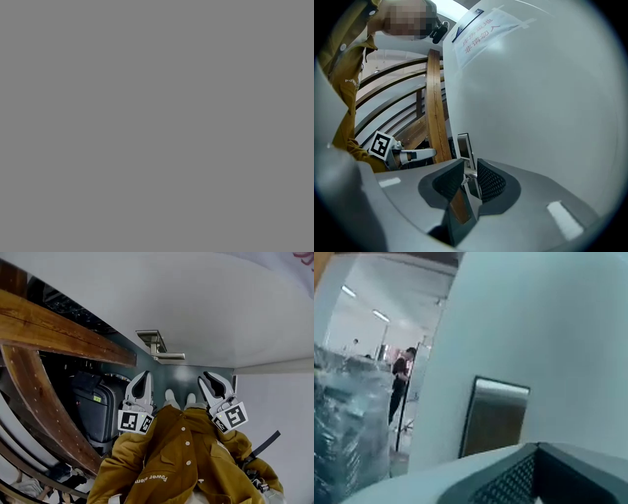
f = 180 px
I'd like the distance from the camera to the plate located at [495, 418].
The plate located at [495, 418] sits about 21.6 cm away.
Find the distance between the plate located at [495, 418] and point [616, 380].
19.6 cm or so.
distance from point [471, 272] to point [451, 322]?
Around 7.1 cm, point to point.
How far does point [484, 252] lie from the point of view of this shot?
Point [484, 252] sits about 21.8 cm away.
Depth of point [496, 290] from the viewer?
The depth is 21.9 cm.
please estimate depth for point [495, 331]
22.0 cm or so.
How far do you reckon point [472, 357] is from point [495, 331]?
Approximately 4.2 cm.
